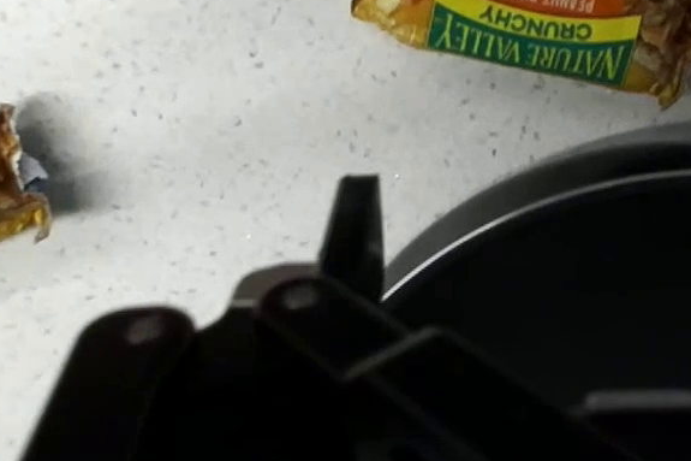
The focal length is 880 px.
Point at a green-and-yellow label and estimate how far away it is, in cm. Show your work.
Position in the image: (543, 42)
Opposite edges: (433, 14), (632, 52)
Apparent size = sqrt((632 - 433)^2 + (52 - 14)^2) = 203 px
Actual size ≈ 6.5 cm
Distance from the camera = focal length * actual size / apparent size = 880 * 6.5 / 203 = 28.2 cm
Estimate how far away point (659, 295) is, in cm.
34.3
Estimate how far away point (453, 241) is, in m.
0.274
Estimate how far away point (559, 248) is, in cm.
33.4
